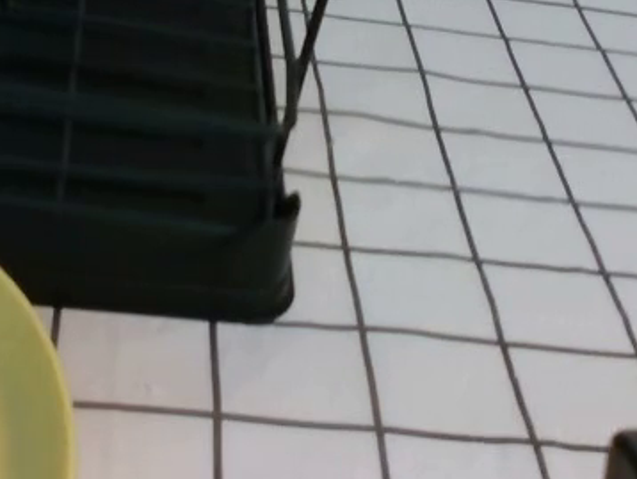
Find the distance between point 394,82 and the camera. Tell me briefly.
Looks like 48.5 cm.
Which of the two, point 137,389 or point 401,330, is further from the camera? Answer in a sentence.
My answer is point 401,330.
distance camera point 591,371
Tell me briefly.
38.7 cm from the camera.
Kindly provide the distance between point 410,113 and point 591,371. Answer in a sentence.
It's about 14.4 cm.
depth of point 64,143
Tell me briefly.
37.8 cm, roughly.
